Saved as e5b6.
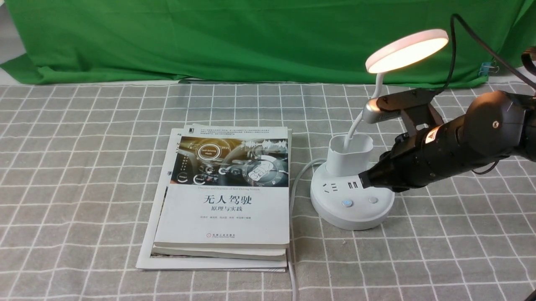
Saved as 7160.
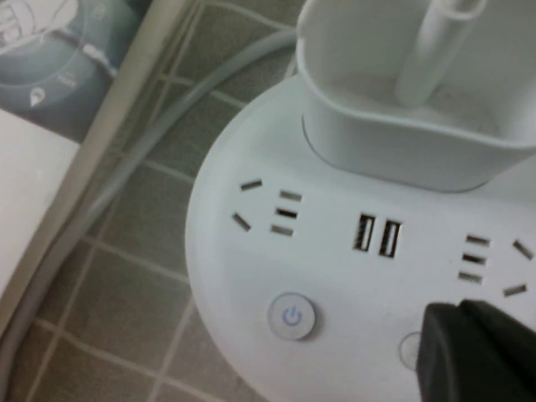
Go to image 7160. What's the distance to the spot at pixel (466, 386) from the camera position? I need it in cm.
8.6 centimetres
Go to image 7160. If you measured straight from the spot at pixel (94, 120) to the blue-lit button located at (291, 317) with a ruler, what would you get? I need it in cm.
9.8 centimetres
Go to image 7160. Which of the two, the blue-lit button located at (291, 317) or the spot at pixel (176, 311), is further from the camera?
The spot at pixel (176, 311)
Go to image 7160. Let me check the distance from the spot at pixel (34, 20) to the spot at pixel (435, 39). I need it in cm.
14.3 centimetres
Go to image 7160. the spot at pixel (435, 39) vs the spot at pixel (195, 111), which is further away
The spot at pixel (195, 111)
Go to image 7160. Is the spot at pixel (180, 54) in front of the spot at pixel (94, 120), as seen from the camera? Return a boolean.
False
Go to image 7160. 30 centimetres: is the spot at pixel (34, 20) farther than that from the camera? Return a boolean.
False
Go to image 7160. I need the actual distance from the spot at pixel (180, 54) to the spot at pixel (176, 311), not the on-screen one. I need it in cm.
10.8 centimetres
